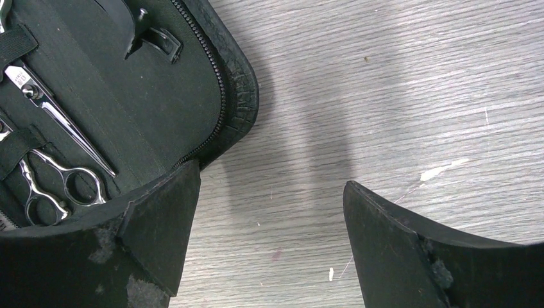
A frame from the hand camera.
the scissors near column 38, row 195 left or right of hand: left
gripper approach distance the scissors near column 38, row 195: 1.0 cm
